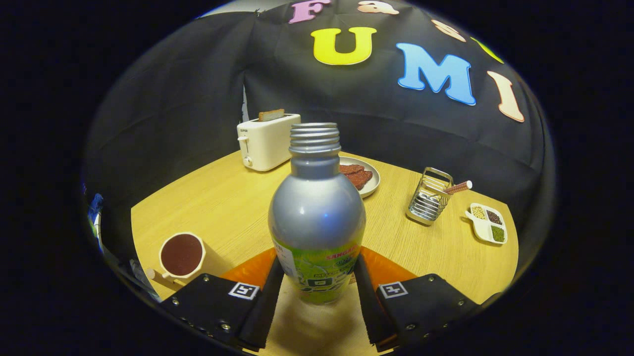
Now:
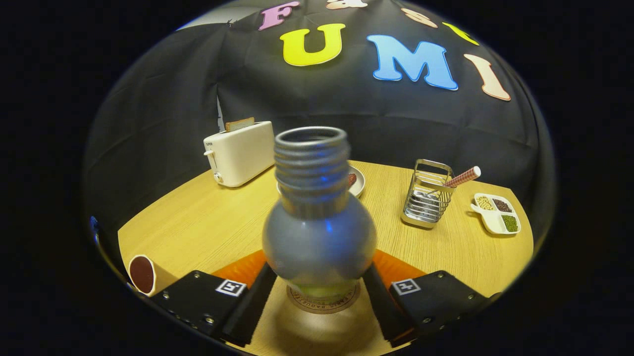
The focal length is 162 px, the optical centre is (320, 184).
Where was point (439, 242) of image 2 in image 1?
[433, 237]
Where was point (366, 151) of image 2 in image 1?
[383, 152]
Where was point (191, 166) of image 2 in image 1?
[215, 147]
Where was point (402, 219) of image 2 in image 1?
[406, 214]
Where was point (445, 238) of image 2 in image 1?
[439, 235]
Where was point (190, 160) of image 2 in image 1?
[215, 142]
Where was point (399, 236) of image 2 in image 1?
[402, 227]
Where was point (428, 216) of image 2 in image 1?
[428, 215]
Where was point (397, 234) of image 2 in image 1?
[401, 226]
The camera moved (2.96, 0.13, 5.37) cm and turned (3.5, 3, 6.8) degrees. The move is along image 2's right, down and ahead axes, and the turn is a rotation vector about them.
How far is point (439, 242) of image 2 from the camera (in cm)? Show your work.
Match in image 1: (433, 237)
Lens distortion: too large to triangulate
Estimated depth ≈ 17.3 cm
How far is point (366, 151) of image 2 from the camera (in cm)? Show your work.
Match in image 1: (383, 152)
Lens distortion: too large to triangulate
Estimated depth ≈ 55.4 cm
